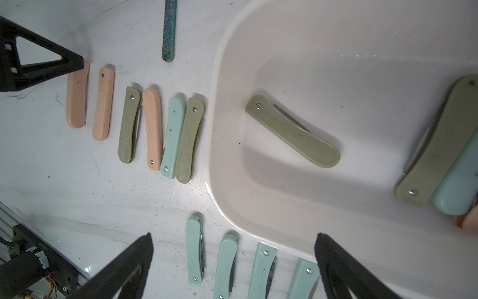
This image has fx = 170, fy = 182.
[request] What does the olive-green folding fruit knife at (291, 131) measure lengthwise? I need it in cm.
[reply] 10.4 centimetres
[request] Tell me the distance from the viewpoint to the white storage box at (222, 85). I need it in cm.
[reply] 13.4 centimetres
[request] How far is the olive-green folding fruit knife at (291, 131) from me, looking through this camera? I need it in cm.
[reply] 16.9 centimetres
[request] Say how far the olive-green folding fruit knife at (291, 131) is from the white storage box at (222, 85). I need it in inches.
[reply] 3.3 inches
